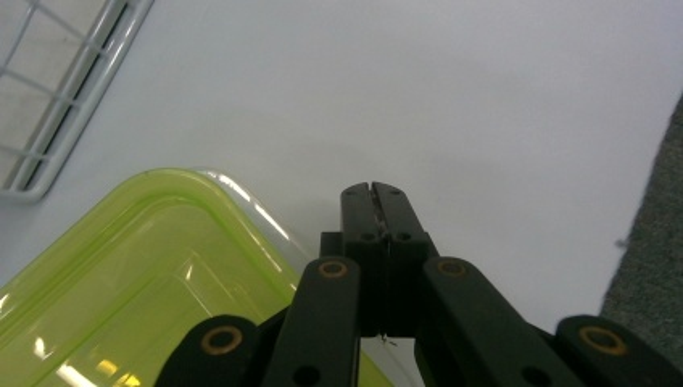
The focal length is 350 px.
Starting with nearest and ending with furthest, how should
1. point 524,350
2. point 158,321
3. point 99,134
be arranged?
point 524,350 < point 158,321 < point 99,134

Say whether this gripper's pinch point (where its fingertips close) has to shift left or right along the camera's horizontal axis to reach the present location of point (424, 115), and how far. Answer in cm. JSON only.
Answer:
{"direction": "right", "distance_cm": 2.6}

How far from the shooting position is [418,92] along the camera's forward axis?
5.87 inches

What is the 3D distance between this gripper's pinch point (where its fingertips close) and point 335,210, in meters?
0.034

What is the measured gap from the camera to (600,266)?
0.137 meters

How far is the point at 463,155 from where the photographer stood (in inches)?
5.70

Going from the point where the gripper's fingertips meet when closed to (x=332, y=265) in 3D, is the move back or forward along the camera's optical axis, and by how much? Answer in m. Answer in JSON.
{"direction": "back", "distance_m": 0.037}

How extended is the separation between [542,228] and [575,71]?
68 mm

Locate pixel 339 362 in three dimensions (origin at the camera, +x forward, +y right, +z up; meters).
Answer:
(0.049, 0.000, -0.024)

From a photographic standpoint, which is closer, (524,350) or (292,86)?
(524,350)

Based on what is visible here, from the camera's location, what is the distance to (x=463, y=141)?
0.478ft

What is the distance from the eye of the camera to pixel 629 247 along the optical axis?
13.9 centimetres

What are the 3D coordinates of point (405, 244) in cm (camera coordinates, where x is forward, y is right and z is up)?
(7.8, 1.4, -1.1)

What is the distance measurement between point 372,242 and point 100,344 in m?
0.124

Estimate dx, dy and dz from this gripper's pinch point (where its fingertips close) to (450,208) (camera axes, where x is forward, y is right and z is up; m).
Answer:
(0.030, 0.036, 0.000)

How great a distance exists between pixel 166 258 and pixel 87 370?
5.1cm

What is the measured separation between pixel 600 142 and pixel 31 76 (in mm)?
238

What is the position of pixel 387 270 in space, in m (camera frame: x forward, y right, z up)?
(0.079, 0.010, -0.017)

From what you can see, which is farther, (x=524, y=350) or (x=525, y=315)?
(x=525, y=315)

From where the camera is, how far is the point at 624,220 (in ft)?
0.452

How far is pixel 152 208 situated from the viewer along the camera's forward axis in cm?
14.6

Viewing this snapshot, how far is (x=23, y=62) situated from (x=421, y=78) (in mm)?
168

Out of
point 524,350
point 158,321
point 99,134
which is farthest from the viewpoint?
point 99,134

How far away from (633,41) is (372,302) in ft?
0.528

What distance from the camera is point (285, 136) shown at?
0.491ft

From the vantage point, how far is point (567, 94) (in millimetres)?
146
